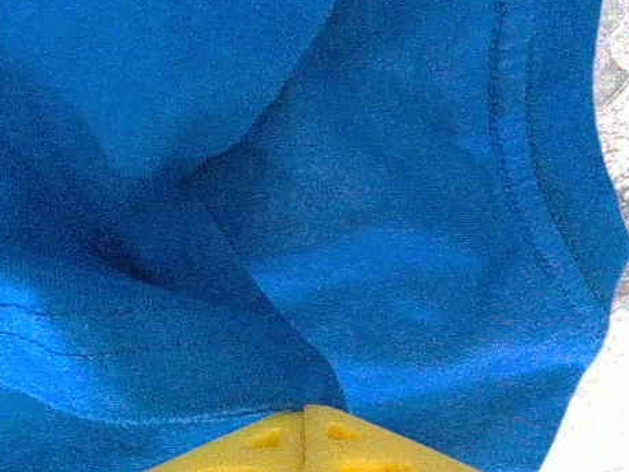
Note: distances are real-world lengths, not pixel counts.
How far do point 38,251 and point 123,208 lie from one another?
1.9 centimetres

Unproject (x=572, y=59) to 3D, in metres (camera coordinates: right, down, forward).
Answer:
(0.058, -0.040, 0.122)

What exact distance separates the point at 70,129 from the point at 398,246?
3.03 inches

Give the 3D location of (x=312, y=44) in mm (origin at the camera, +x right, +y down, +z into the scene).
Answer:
(-1, -42, 117)

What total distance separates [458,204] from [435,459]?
0.225ft

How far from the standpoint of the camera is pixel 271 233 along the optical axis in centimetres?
12.5

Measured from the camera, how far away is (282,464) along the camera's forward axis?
71 millimetres

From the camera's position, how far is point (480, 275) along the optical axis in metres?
0.130

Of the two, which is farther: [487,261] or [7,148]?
[487,261]

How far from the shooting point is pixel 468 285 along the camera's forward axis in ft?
0.427

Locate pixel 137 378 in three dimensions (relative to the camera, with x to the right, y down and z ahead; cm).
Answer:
(-3.2, 2.6, 9.7)

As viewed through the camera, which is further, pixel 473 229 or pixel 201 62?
pixel 473 229

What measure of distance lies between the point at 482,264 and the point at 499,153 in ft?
0.087

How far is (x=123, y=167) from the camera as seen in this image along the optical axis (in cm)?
11.0

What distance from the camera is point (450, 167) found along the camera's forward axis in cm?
12.6

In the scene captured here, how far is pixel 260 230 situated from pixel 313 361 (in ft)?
0.115

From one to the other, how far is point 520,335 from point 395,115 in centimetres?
6.0

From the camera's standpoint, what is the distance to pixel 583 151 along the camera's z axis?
127mm

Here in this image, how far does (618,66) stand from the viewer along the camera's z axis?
13.1 cm

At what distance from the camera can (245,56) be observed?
107 millimetres
